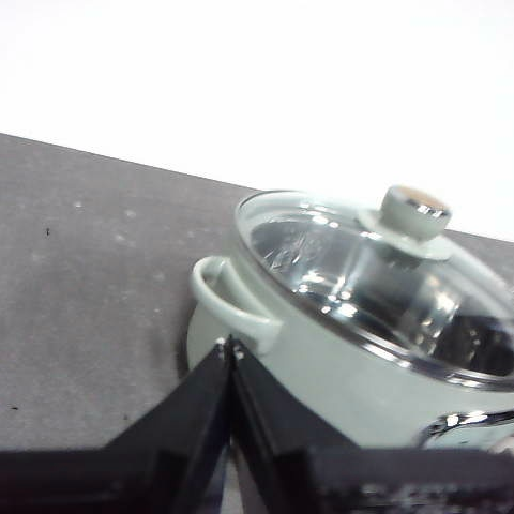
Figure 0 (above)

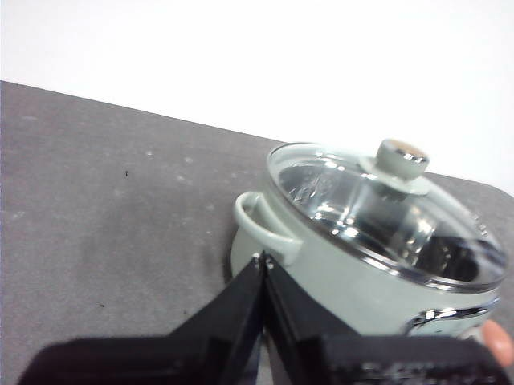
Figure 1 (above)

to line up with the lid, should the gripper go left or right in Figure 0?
Right.
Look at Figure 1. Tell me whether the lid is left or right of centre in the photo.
Right.
